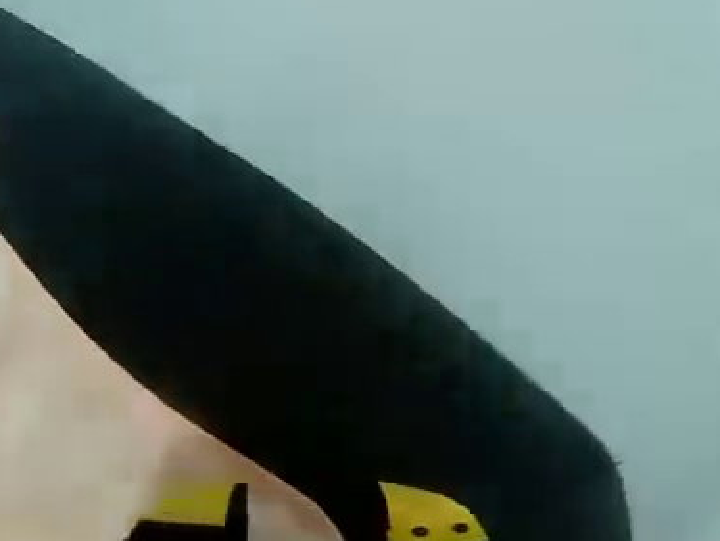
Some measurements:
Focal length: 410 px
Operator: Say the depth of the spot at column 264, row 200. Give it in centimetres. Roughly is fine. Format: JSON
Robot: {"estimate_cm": 30}
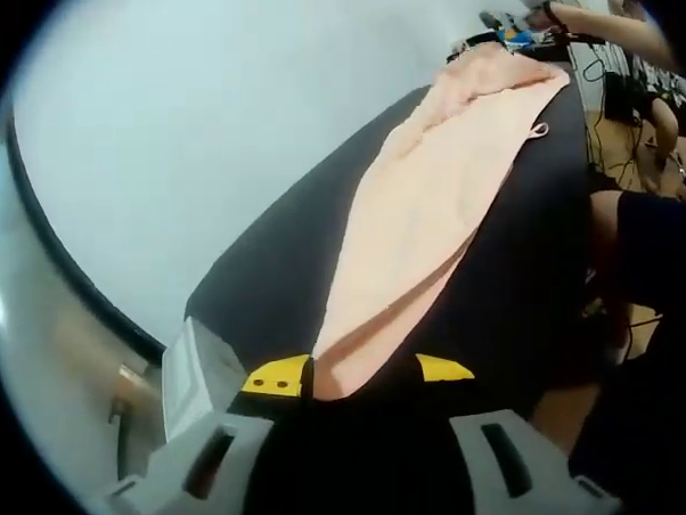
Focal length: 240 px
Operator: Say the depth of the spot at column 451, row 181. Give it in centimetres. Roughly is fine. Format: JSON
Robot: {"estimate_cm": 21}
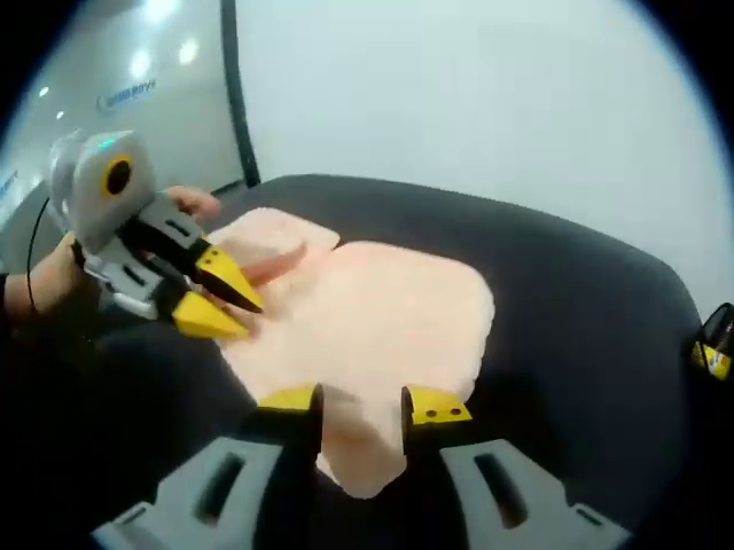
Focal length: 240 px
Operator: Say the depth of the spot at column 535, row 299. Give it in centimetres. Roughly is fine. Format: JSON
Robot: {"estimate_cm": 19}
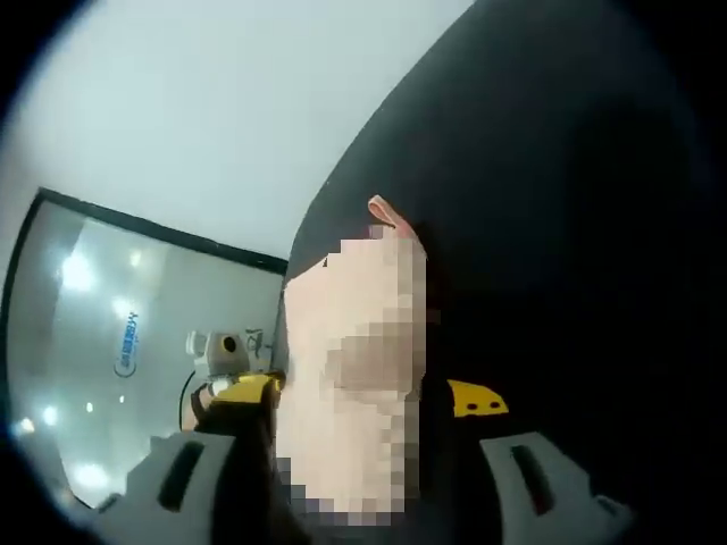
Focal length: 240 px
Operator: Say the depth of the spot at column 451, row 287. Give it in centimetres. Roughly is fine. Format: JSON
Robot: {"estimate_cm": 13}
